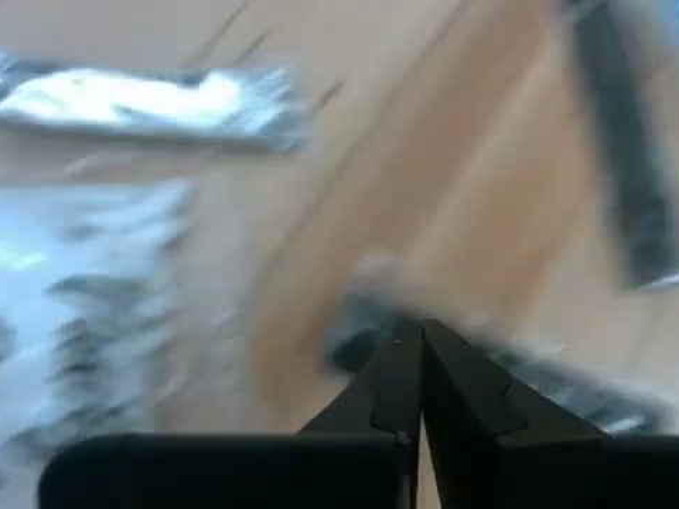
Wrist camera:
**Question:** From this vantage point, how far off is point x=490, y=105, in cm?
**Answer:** 15.7 cm

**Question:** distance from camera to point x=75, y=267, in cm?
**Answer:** 11.0 cm

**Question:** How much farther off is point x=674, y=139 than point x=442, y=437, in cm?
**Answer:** 9.2 cm

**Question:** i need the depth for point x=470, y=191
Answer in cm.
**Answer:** 14.9 cm

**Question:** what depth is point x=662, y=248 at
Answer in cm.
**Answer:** 16.3 cm

